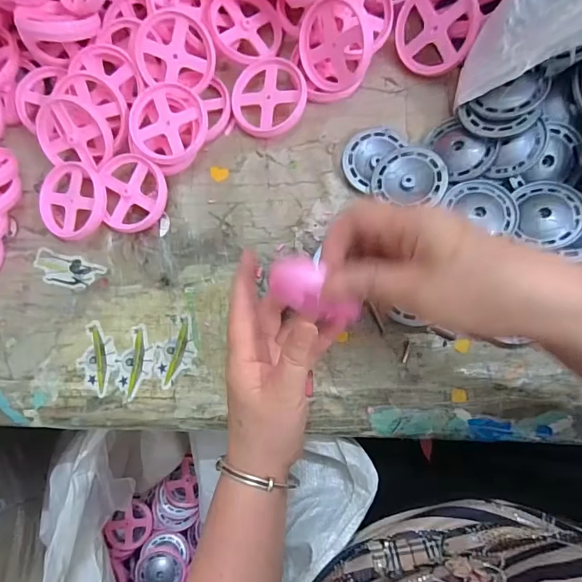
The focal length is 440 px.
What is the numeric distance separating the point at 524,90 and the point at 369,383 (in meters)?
0.252

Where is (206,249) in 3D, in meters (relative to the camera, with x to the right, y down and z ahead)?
(-0.073, -0.034, 0.380)

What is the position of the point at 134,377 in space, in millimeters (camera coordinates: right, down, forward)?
(-131, 73, 358)

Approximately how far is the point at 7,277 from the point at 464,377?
1.301 feet

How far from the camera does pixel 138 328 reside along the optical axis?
14.51 inches

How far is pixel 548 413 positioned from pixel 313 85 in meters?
0.326

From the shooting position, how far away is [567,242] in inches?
13.41

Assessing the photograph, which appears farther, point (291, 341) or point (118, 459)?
point (118, 459)

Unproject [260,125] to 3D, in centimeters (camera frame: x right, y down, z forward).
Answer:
(-2.7, -14.2, 39.7)

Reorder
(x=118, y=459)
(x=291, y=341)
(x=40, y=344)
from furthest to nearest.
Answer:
(x=118, y=459) → (x=40, y=344) → (x=291, y=341)

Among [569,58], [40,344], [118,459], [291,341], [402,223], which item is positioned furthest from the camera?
[118,459]

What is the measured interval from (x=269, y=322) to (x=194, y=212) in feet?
0.429

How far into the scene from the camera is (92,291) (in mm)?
379

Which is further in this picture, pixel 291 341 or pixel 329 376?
pixel 329 376

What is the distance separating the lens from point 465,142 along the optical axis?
0.367 m

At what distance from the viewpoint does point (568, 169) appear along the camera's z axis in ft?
1.197

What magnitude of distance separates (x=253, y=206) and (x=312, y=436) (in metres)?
0.201

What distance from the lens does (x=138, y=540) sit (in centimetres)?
57.4

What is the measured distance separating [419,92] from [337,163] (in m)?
0.093

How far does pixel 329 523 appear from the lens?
342 millimetres

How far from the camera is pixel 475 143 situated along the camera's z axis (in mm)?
364

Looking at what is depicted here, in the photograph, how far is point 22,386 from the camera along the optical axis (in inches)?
14.24

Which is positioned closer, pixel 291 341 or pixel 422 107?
pixel 291 341
